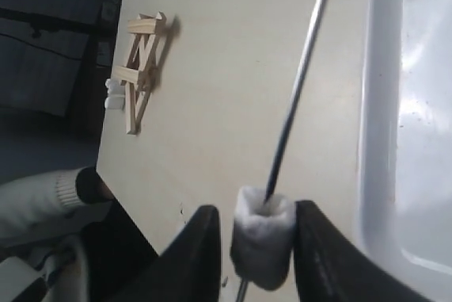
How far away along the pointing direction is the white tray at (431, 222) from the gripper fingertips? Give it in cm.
7.0 cm.
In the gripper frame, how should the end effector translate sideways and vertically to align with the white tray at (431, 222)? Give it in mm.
Right 91 mm / down 42 mm.
